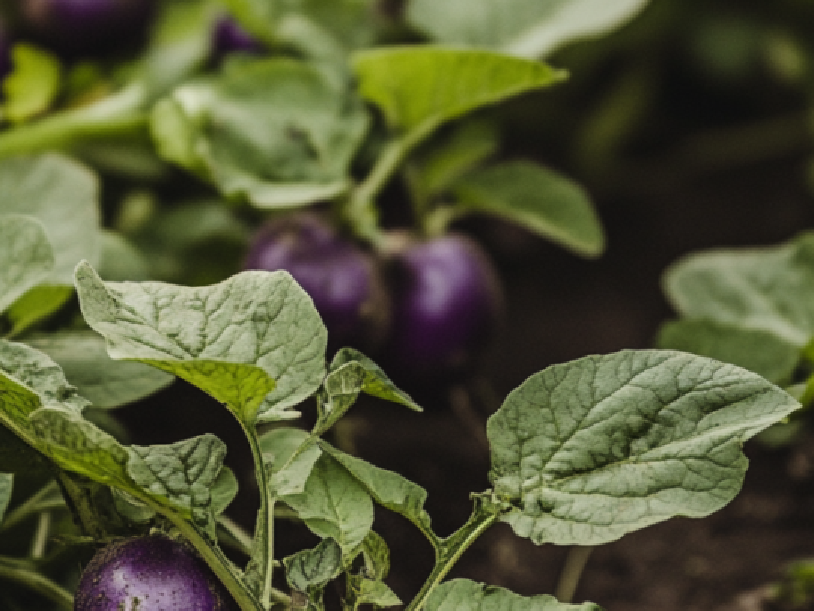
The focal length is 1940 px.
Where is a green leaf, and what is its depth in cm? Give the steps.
Pixel: (626, 443)
Endpoints: (494, 476), (793, 399)
Span in the image = √((793 - 494)² + (476 - 399)²) = 309 px
Physical span ≈ 10.1 cm
Depth = focal length · physical span / span in the image = 1940 · 10.1 / 309 = 63.4 cm
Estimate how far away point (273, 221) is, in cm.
81.8
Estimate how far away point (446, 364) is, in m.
0.836
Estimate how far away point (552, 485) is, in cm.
63.9
